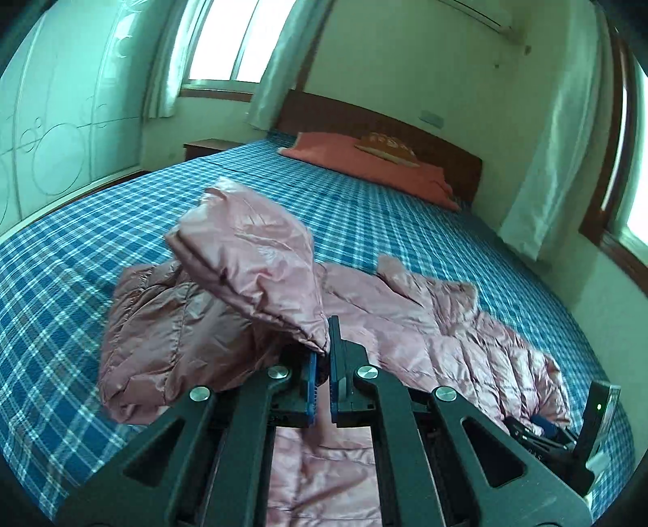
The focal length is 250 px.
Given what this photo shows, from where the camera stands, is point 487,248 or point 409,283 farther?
point 487,248

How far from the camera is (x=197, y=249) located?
2.76 inches

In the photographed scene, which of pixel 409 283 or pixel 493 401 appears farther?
pixel 409 283

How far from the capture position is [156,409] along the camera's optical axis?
12.5cm

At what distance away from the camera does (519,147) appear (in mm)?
1190

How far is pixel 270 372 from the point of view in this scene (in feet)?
0.243

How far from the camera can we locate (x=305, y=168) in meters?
0.949

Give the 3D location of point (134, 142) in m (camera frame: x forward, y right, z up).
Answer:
(1.476, -1.598, 1.024)

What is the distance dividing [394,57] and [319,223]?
1.520 meters

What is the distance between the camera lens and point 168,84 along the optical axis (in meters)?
1.253

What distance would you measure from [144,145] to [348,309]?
2.334m

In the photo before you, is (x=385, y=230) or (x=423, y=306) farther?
(x=385, y=230)

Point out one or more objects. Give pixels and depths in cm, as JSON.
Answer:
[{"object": "pink sleeve", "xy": [251, 259], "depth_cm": 8.1}, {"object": "jacket", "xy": [425, 324], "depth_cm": 29.2}]

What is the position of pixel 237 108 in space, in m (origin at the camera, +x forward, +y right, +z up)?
(1.451, -0.604, 1.098)

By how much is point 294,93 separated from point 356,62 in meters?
0.470

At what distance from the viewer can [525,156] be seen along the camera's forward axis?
111.6 cm

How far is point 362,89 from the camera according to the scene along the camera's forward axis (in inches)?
52.45

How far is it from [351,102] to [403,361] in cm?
162.8
